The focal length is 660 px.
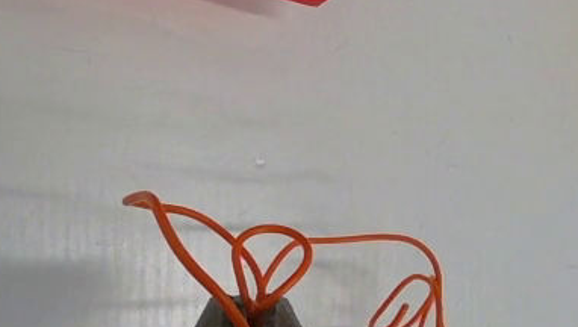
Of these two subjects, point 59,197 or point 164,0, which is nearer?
point 59,197

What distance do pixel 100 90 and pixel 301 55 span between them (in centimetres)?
8.0

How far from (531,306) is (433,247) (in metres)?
0.07

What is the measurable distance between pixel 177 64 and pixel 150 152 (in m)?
0.03

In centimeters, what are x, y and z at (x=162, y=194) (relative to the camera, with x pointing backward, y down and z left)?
(-22.1, 1.1, 4.4)

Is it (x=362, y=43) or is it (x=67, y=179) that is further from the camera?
(x=362, y=43)

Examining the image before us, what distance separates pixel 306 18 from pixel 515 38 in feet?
0.37

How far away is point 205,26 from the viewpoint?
0.777 feet

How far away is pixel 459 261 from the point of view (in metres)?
0.28

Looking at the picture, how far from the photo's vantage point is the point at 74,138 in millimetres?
209

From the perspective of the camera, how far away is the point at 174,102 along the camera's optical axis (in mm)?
228

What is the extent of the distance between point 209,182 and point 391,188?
80 millimetres

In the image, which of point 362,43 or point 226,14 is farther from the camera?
point 362,43

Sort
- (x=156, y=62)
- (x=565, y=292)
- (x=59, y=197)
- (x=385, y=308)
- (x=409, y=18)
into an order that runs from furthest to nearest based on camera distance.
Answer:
(x=565, y=292)
(x=409, y=18)
(x=385, y=308)
(x=156, y=62)
(x=59, y=197)

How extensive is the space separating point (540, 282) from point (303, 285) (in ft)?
0.42

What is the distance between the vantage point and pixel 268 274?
0.24 meters

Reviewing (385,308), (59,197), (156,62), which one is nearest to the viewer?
(59,197)

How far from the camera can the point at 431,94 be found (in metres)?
0.28

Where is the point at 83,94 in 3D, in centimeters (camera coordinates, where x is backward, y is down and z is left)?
(-21.3, -2.2, 6.7)

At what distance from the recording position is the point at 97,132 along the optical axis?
213 millimetres

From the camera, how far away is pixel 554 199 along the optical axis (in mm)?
315

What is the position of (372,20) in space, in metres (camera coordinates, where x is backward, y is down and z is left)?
(-0.274, -0.057, -0.033)

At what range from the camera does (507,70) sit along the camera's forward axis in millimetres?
309
